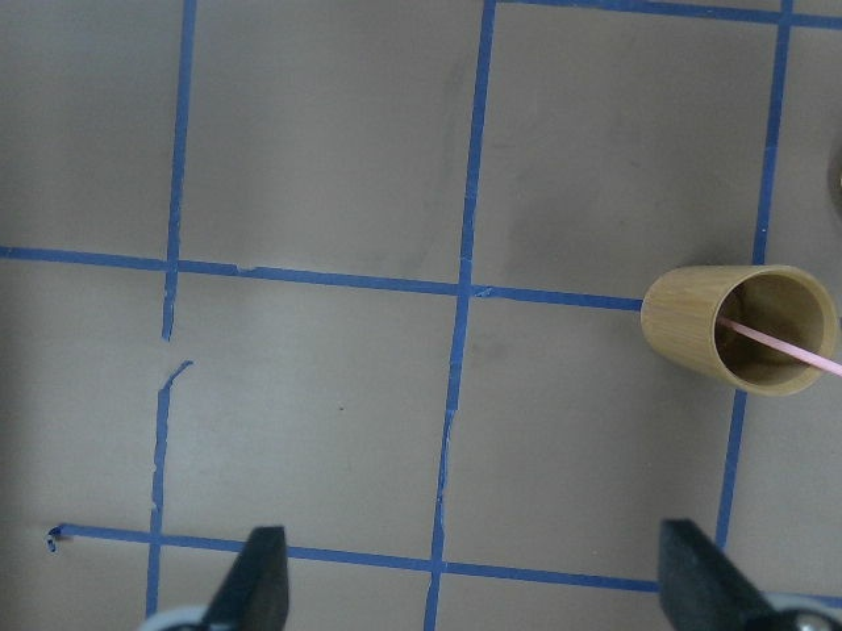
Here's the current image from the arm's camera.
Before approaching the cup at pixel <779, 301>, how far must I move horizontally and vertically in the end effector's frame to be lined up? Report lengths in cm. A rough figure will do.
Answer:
right 24cm / up 4cm
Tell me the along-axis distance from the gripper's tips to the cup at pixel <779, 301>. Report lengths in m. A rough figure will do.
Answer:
0.27m
